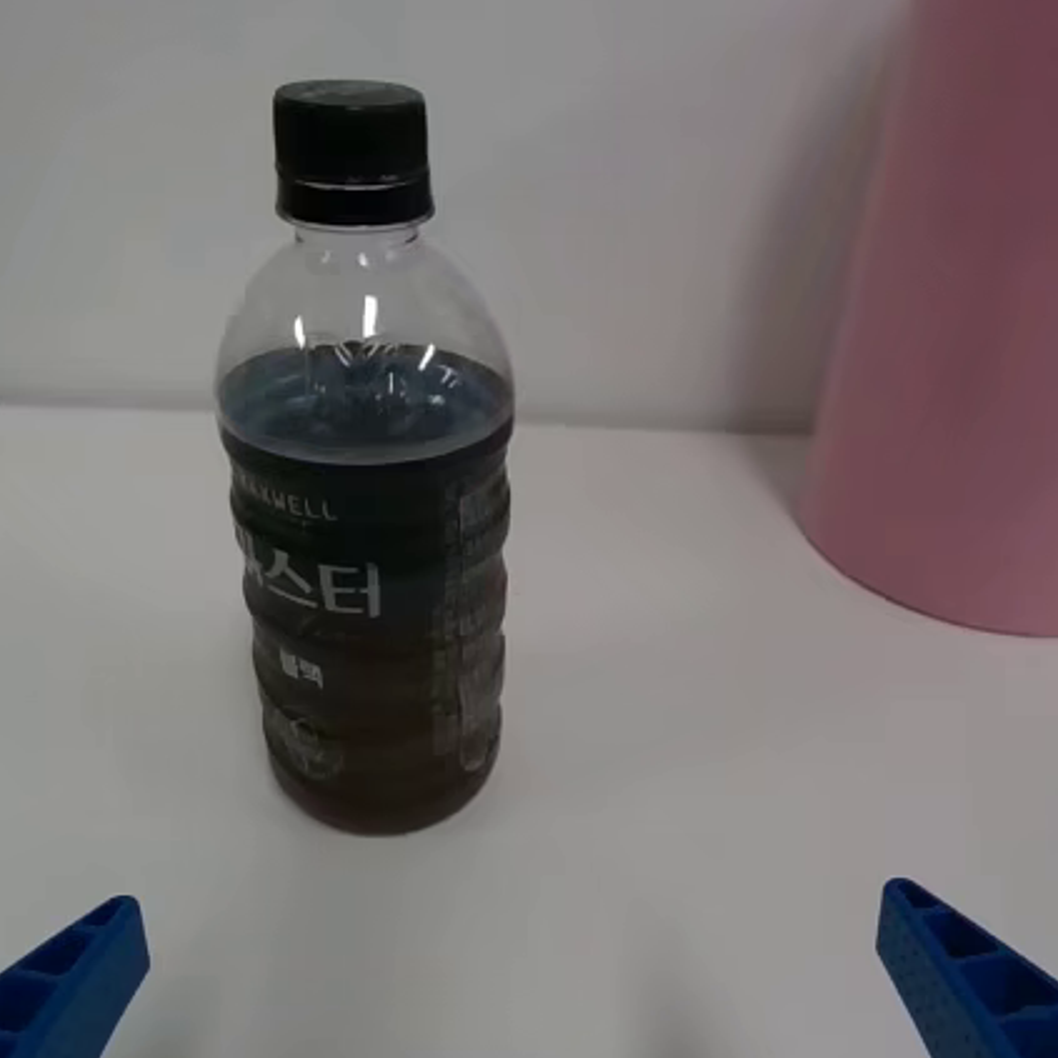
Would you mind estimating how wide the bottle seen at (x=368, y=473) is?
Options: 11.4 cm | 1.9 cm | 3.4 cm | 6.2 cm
6.2 cm
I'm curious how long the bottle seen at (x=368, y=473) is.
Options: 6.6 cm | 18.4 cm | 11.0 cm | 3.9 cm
18.4 cm
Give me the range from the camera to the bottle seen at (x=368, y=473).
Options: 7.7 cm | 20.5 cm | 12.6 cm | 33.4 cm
20.5 cm
